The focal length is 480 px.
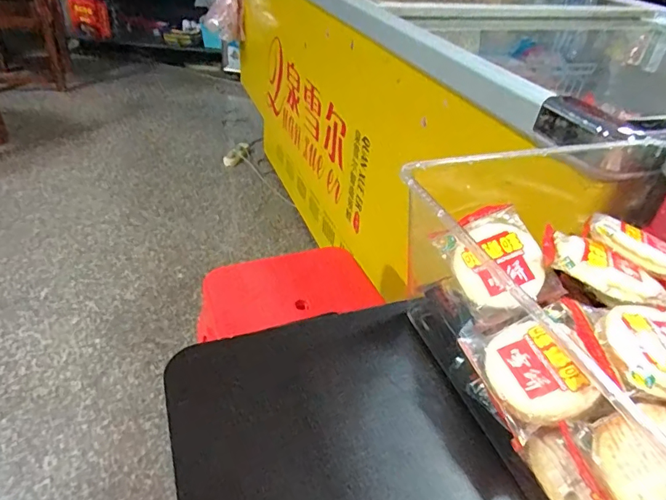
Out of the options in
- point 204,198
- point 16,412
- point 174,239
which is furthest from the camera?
point 204,198

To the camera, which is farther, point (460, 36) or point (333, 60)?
point (333, 60)

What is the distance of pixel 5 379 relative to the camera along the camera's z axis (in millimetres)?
1195

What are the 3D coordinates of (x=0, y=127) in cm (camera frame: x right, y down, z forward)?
(-147.8, -54.4, 212.4)

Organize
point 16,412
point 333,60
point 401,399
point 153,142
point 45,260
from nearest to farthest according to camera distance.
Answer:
point 401,399 → point 16,412 → point 333,60 → point 45,260 → point 153,142

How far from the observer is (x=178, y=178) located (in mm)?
2109

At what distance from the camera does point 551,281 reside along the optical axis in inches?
15.87

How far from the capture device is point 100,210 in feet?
6.126

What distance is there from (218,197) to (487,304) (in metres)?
1.759

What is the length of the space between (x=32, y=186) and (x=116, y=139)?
0.513 m

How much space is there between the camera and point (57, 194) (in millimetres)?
1910

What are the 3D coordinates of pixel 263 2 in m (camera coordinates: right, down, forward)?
(-0.295, -1.052, 2.032)

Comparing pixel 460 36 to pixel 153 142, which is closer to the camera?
pixel 460 36

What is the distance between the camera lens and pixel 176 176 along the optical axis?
2127 mm

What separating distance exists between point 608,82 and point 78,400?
1621 millimetres

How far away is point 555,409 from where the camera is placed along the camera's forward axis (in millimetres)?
321

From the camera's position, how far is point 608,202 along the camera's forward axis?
54.1cm

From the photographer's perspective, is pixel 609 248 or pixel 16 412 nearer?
pixel 609 248

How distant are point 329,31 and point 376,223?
1.706ft

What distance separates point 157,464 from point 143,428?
0.106 metres

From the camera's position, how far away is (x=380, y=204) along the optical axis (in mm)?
1142

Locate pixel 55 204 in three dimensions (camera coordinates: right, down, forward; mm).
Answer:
(-1070, -177, 1842)

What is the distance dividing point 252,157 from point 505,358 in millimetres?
2157
